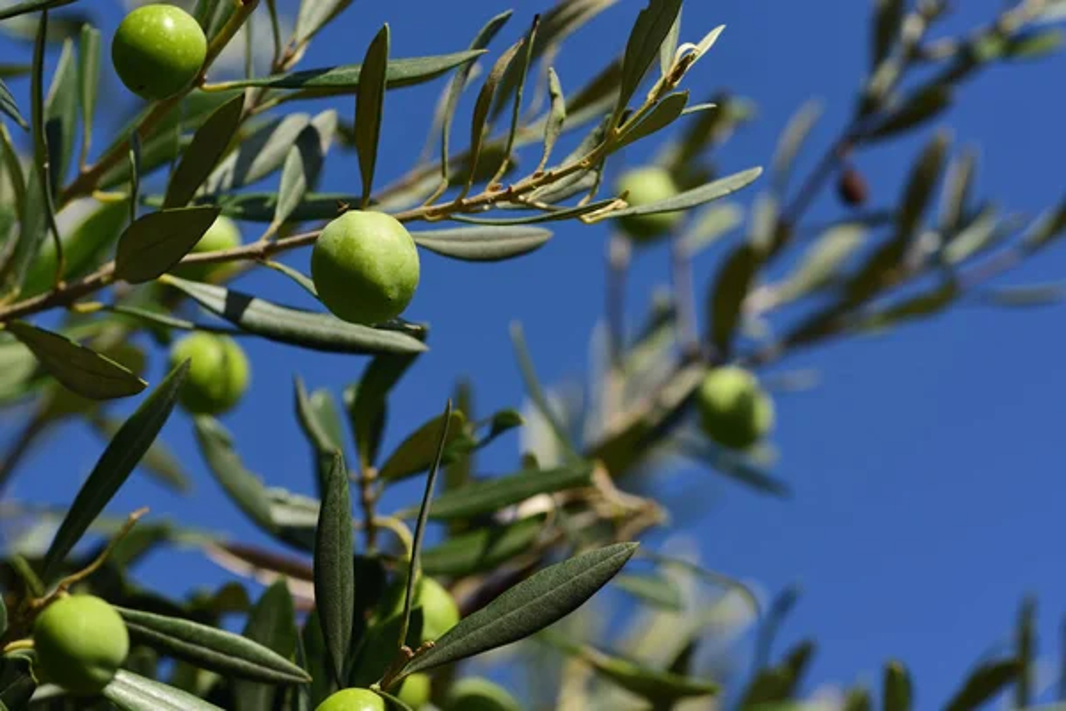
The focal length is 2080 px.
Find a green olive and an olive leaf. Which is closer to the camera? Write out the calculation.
Green olive: at (365, 267), depth ≈ 36.6 cm
Olive leaf: at (295, 322), depth ≈ 40.9 cm
Compare the depths: 36.6 < 40.9
Closer: green olive
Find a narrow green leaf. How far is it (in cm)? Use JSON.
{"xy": [354, 71], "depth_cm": 40.1}
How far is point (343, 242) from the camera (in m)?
0.368
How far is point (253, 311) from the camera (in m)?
0.414
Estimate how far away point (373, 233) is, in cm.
36.9
